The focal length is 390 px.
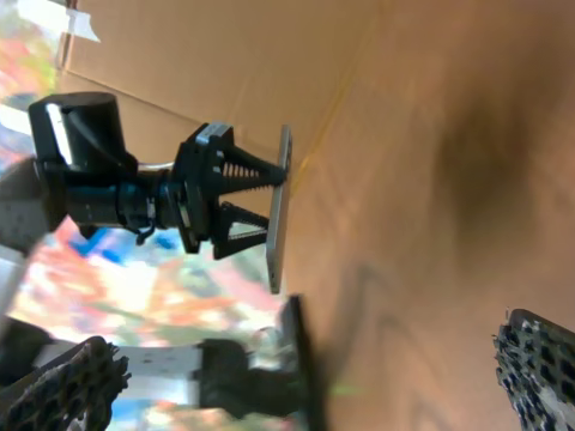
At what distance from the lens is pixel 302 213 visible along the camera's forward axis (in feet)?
2.918

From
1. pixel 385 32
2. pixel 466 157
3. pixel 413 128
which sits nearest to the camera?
pixel 466 157

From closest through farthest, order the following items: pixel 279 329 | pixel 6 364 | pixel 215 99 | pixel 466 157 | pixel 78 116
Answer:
1. pixel 78 116
2. pixel 466 157
3. pixel 6 364
4. pixel 279 329
5. pixel 215 99

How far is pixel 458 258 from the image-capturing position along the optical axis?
1.236 ft

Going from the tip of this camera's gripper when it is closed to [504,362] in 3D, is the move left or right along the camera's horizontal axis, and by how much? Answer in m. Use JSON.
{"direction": "right", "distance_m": 0.049}

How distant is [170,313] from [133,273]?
0.578 ft

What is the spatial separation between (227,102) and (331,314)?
557 mm

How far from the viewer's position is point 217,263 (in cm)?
112.6

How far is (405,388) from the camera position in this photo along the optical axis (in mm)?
387

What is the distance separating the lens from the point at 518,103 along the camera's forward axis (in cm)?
36.6

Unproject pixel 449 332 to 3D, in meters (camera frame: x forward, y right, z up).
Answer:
(0.357, 0.150, -0.108)

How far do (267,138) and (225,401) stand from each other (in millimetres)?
629

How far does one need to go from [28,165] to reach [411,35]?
1.943 ft

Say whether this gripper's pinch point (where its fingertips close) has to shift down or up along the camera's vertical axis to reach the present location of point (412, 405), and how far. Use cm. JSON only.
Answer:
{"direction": "down", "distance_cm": 14.8}

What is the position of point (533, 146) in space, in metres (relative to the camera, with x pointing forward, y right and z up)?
(0.332, 0.214, 0.060)

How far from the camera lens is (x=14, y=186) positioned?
1.131ft

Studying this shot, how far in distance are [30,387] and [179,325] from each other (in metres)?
1.234

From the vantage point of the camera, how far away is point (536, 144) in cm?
33.1

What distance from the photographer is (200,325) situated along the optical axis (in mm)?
1234

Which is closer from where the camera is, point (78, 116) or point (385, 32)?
point (78, 116)

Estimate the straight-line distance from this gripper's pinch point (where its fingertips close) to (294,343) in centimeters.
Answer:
55.8

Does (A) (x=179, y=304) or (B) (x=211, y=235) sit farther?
(A) (x=179, y=304)

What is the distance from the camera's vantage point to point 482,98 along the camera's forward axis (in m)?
0.419

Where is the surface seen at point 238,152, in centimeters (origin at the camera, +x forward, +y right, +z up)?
(35.6, -4.4, 5.8)

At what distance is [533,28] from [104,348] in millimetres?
462

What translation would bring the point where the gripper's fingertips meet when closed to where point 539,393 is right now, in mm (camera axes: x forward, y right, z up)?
(-18, 49, -2)

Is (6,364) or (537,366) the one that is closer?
(537,366)
